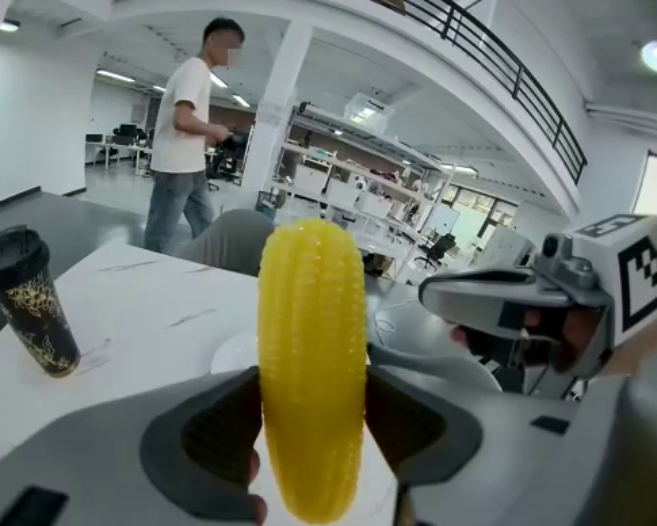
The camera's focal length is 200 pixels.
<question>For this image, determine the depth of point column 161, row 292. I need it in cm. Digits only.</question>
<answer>33.9</answer>
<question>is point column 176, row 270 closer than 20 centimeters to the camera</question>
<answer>No.</answer>
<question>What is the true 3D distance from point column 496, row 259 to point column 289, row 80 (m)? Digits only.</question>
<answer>5.010</answer>
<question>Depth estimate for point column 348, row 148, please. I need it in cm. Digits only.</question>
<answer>520.7</answer>
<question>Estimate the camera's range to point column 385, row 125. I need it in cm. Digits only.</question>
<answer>187.4</answer>
